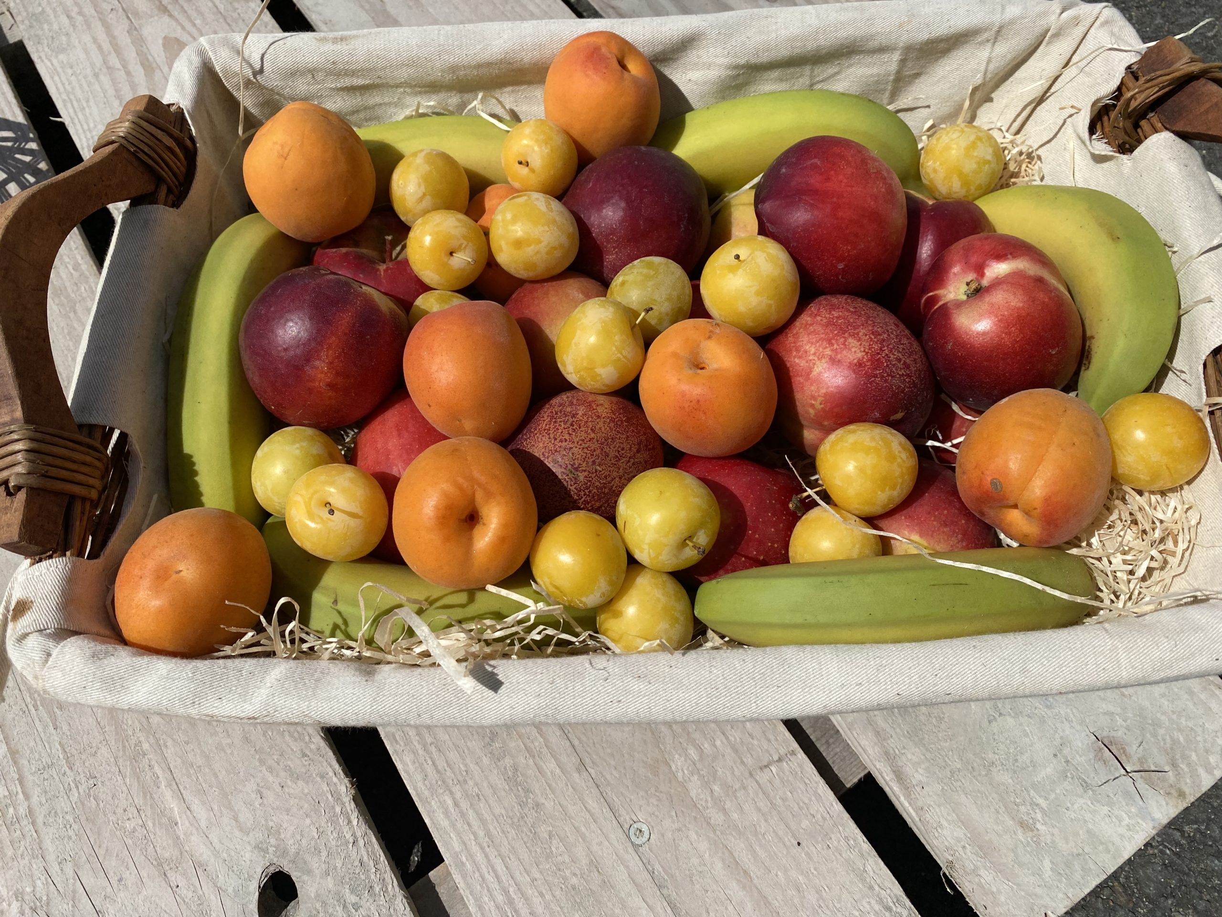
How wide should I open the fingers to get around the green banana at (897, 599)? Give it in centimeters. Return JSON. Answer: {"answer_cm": 3}
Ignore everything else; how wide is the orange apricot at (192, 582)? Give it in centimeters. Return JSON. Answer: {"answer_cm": 5}
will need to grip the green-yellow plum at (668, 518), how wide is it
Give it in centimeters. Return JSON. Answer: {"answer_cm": 4}
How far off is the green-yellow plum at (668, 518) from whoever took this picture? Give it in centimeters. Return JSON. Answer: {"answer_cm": 34}
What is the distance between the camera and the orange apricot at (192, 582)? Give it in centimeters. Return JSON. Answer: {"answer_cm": 32}
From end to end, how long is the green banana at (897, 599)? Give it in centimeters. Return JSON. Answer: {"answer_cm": 14}
